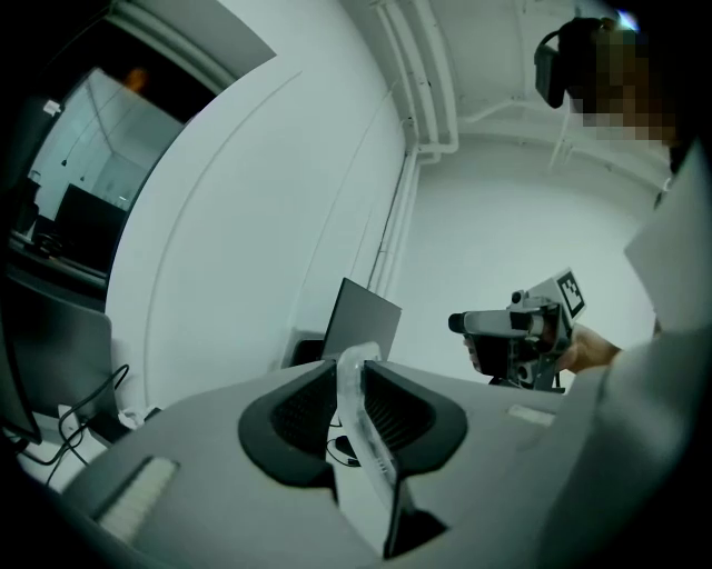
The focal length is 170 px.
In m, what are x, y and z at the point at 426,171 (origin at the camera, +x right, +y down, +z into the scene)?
(0.756, -1.167, 1.486)

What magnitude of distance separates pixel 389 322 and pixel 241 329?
25.26 inches

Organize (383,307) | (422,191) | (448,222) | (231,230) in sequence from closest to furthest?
(231,230), (383,307), (448,222), (422,191)

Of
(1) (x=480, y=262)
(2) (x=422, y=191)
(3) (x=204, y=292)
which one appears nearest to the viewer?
(3) (x=204, y=292)

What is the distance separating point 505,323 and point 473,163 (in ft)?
6.665

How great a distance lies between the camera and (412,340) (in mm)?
1201

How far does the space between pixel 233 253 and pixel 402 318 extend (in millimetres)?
1178

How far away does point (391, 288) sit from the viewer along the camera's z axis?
4.024ft

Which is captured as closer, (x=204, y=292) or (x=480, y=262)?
(x=204, y=292)

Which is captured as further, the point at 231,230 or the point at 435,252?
the point at 435,252

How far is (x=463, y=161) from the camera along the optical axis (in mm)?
1352

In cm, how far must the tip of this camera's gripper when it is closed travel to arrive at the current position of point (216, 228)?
44.7

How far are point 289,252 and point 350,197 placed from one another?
1.459 ft

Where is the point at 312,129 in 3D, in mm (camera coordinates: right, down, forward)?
(-157, -571, 483)

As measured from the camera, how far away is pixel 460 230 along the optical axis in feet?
4.032

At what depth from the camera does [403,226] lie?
4.282 feet

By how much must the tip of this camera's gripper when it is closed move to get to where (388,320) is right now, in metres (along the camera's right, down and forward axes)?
(0.159, 0.131, 0.684)

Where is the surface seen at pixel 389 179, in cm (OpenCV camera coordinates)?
(26.5, -77.2, 111.9)

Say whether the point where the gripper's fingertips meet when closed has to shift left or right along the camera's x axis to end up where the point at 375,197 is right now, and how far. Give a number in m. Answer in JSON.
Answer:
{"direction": "right", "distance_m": 0.124}

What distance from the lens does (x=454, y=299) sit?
114.3 centimetres

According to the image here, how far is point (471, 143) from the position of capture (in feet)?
4.474

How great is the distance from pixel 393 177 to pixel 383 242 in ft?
1.820

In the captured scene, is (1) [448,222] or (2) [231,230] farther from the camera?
(1) [448,222]

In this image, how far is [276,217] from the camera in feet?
1.546

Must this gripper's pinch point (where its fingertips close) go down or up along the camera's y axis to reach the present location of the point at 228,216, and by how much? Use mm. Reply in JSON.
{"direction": "up", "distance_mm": 222}

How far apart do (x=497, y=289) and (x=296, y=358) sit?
1.368 meters

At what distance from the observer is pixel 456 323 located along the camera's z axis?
7.57 inches
